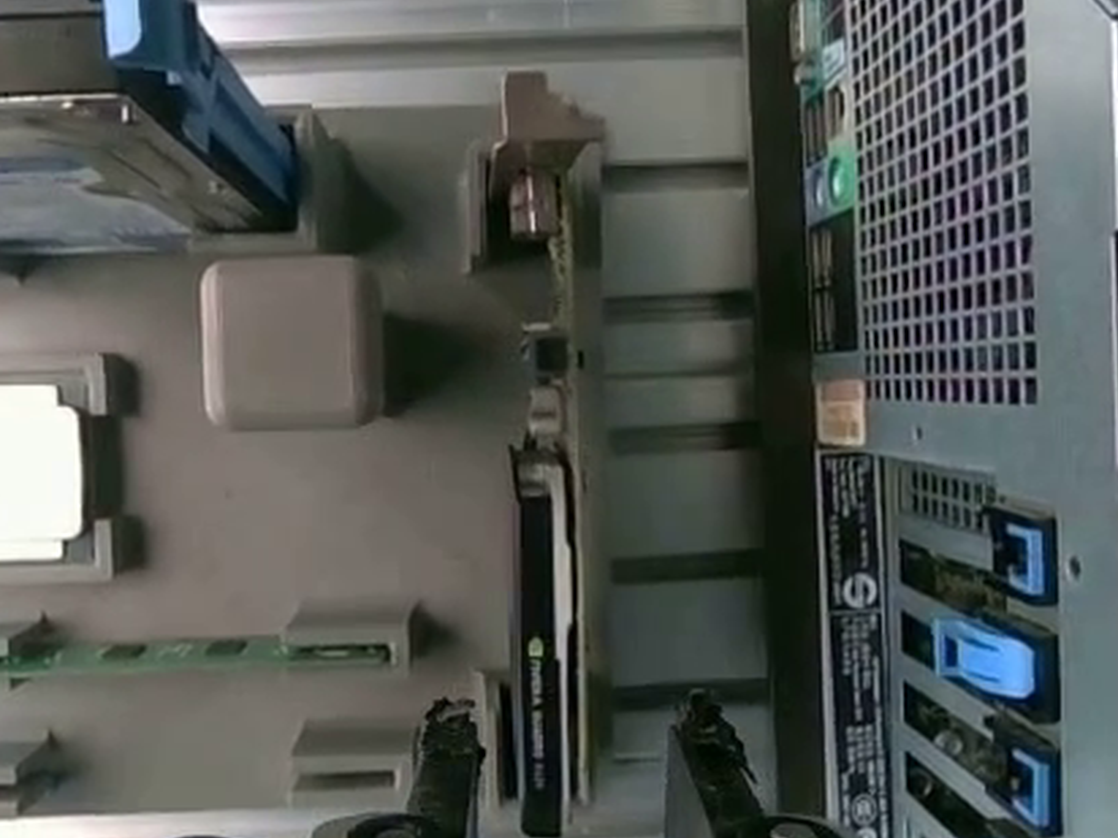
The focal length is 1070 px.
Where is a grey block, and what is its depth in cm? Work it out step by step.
Pixel: (291, 324)
Edge pixels: (205, 347), (381, 340)
Apparent size = √((381 − 205)² + (347 − 340)²) = 176 px
Physical size ≈ 2.9 cm
Distance from the camera = focal length × physical size ÷ apparent size = 1070 × 2.9 ÷ 176 = 17.6 cm
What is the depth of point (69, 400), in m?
0.303
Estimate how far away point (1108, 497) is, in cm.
16.4
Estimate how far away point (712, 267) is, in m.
0.325
